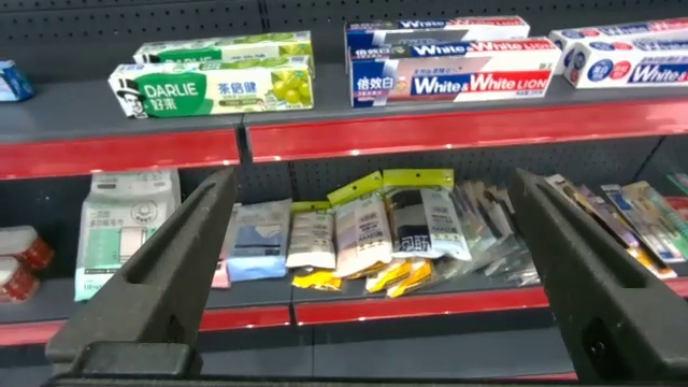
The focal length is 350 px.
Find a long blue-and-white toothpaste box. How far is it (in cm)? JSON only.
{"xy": [639, 63], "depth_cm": 40.5}
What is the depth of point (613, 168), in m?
0.895
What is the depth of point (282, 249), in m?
0.717
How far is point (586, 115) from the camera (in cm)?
40.4
